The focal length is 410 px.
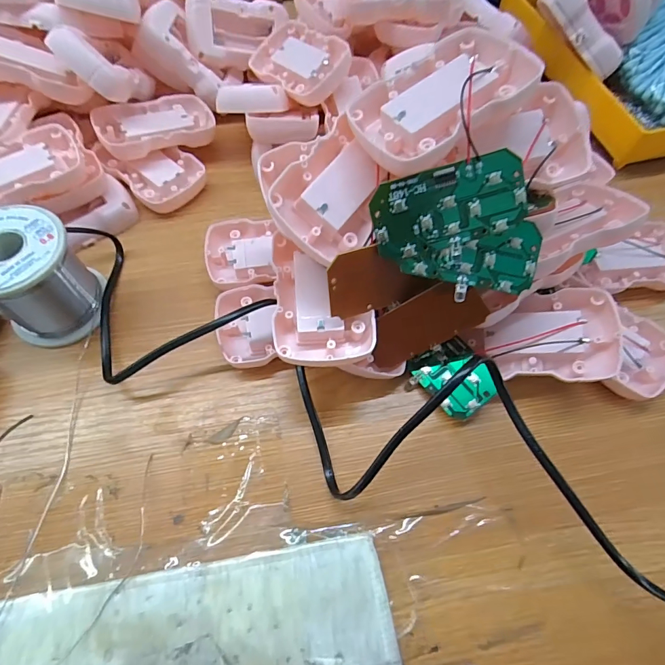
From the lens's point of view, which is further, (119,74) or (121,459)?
(119,74)

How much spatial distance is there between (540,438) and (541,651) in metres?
0.107

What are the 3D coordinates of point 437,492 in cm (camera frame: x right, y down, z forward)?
(6.0, 9.2, 23.8)

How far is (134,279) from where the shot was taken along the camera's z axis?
29.5 cm

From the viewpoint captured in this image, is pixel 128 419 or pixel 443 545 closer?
pixel 443 545

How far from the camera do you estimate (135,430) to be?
24.7cm

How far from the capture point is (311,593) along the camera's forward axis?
207 millimetres

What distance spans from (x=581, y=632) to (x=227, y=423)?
213 mm

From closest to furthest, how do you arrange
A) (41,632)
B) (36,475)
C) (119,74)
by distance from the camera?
1. (41,632)
2. (36,475)
3. (119,74)

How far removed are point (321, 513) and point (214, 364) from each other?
11.2cm

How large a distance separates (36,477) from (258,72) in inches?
13.24

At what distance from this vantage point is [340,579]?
8.28 inches

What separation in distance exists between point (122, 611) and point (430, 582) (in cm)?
15.3

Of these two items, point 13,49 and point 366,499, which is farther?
point 13,49

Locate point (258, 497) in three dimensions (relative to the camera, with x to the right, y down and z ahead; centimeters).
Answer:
(-4.1, 9.2, 23.1)

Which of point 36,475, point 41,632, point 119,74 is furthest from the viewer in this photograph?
point 119,74

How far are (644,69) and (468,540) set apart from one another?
1.354 ft

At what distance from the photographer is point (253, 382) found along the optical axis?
0.864ft

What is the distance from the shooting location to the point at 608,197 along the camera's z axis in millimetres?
254

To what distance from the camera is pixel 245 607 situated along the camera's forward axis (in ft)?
0.667

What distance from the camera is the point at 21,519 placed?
22.3 cm

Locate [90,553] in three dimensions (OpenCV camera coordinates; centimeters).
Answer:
(-12.6, 11.5, 21.5)

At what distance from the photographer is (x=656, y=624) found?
8.12 inches
